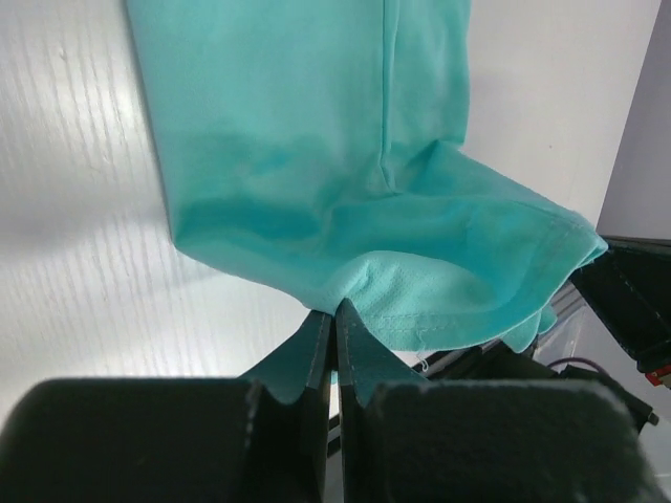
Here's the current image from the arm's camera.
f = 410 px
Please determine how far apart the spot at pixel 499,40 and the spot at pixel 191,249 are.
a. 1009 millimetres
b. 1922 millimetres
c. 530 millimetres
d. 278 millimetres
d.
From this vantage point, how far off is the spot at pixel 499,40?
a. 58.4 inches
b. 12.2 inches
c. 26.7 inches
b.
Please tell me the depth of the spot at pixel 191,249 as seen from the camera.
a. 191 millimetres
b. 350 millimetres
a.
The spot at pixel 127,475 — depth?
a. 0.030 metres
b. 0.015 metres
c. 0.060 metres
a.
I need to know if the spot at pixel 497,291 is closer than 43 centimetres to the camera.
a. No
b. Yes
b.
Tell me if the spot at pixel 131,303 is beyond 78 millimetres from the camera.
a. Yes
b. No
a.
